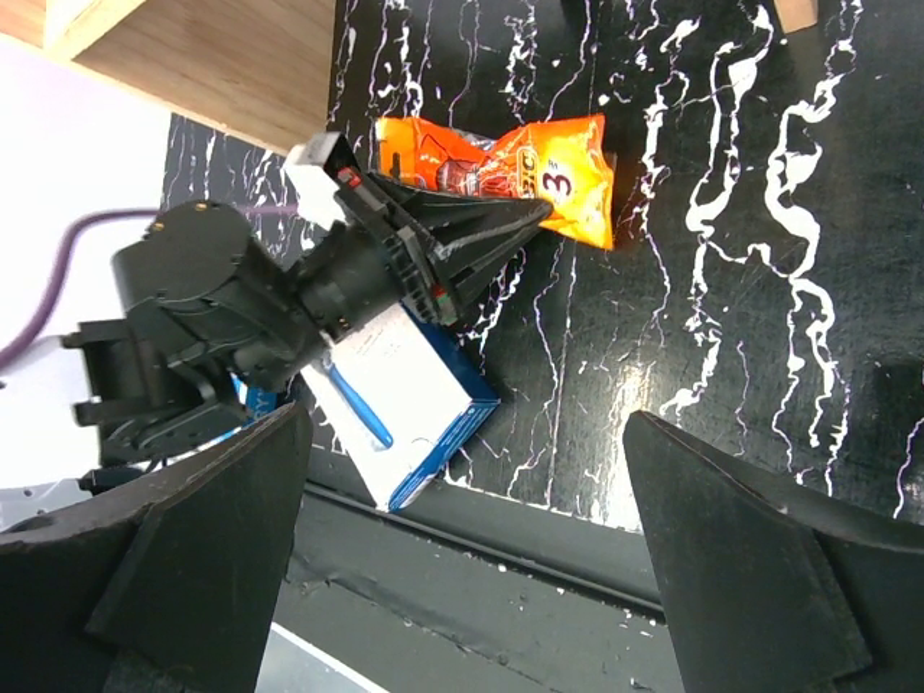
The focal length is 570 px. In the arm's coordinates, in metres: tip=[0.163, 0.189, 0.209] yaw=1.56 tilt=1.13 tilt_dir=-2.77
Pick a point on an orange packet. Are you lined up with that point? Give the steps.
Orange packet: at (553, 162)
Going straight down, the gripper lands at: (696, 423)
Gap right in the picture: about -0.061 m
Gap up in the picture: about 0.150 m
Picture right, in the arm's axes = (cos(yaw), sin(yaw)) = (cos(1.56), sin(1.56)) = (0.011, 1.000)
Picture up, in the arm's axes = (-sin(yaw), cos(yaw)) = (-1.000, 0.011)
Move = gap right * picture right + gap up * picture up = -0.061 * (0.011, 1.000) + 0.150 * (-1.000, 0.011) = (-0.151, -0.059) m
Target = tip + move = (0.163, 0.189) + (-0.151, -0.059) = (0.012, 0.130) m
Length of the move = sqrt((-0.151)^2 + (-0.059)^2) = 0.162 m
Lined up (within 0.02 m)? 0.162 >= 0.02, so no
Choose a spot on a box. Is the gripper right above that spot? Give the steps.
Box: at (425, 390)
Going straight down, the gripper lands at: (696, 423)
Gap right in the picture: about -0.161 m
Gap up in the picture: about 0.023 m
Picture right, in the arm's axes = (cos(yaw), sin(yaw)) = (cos(1.56), sin(1.56)) = (0.011, 1.000)
Picture up, in the arm's axes = (-sin(yaw), cos(yaw)) = (-1.000, 0.011)
Move = gap right * picture right + gap up * picture up = -0.161 * (0.011, 1.000) + 0.023 * (-1.000, 0.011) = (-0.025, -0.161) m
Target = tip + move = (0.163, 0.189) + (-0.025, -0.161) = (0.138, 0.028) m
Length of the move = sqrt((-0.025)^2 + (-0.161)^2) = 0.163 m
Lined up (within 0.02 m)? 0.163 >= 0.02, so no
